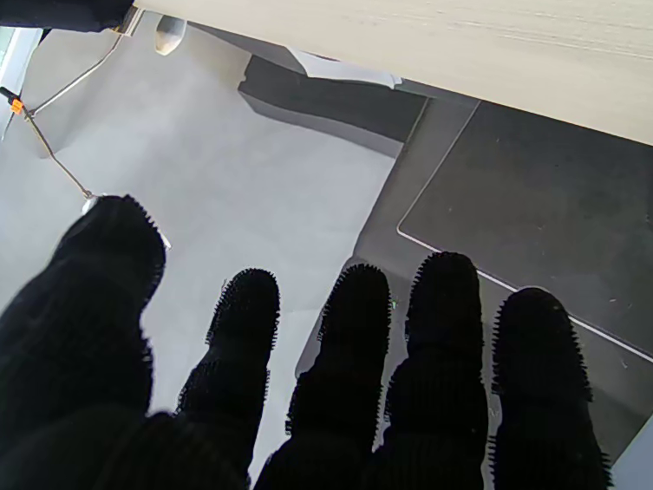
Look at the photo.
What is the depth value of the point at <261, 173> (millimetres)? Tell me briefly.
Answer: Roughly 713 mm.
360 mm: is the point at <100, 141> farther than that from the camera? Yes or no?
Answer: Yes
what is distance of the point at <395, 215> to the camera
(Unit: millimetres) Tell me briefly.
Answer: 556 mm, roughly.
